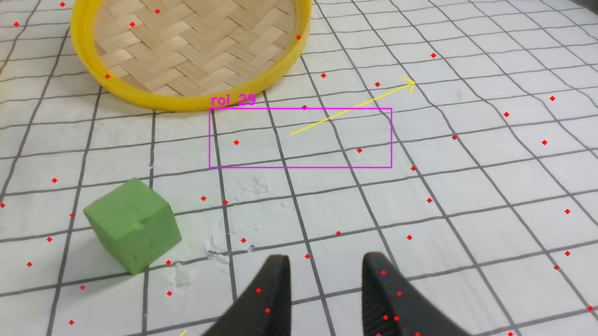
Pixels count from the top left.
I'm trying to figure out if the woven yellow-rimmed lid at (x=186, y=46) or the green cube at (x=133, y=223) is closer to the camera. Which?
The green cube.
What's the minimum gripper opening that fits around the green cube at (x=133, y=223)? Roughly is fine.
Approximately 0.05 m.
